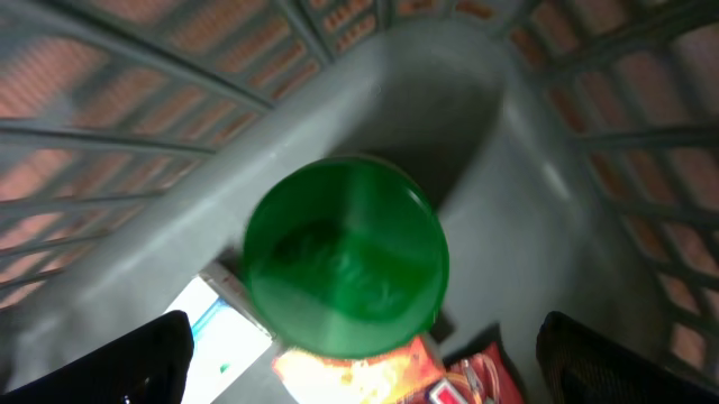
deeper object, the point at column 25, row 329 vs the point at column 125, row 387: The point at column 25, row 329.
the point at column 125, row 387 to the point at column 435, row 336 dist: 6 in.
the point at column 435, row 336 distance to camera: 8 in.
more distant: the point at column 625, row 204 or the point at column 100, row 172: The point at column 625, row 204.
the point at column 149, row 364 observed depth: 3 in.
